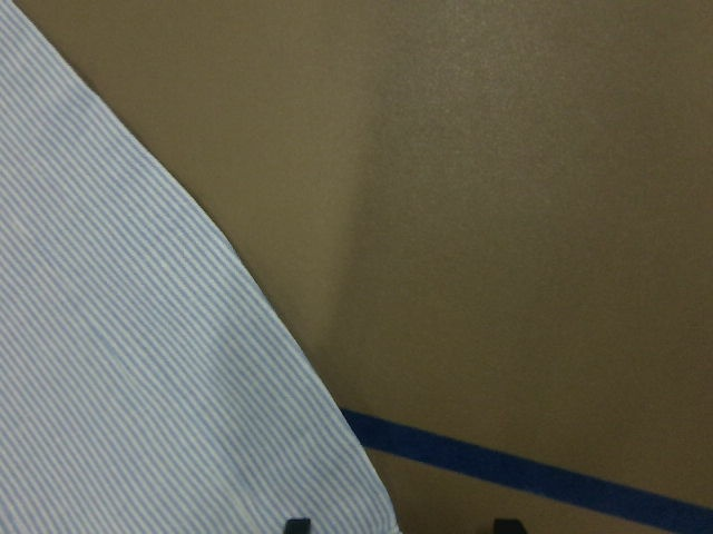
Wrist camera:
Depth reading at the surface at (189, 427) (inches)? Return JSON.
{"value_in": 6}

What is the depth value of the surface at (1, 243) (inches)? Return JSON.
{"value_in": 7}

How far away from the viewer does the surface at (656, 258) sit (inches)? Return JSON.
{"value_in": 6}

The surface at (389, 389) from the surface at (656, 258), distance (inches)? Return JSON.
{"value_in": 4}

What is the distance between the camera and the surface at (462, 137) (inches)? Return JSON.
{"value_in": 7}

Find the distance between the surface at (164, 175) and the camera. (Unit: inches) Return JSON.
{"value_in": 7}

Give the 3D distance separating the surface at (189, 427) and the surface at (164, 175). (Unit: inches) Return JSON.
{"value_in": 3}

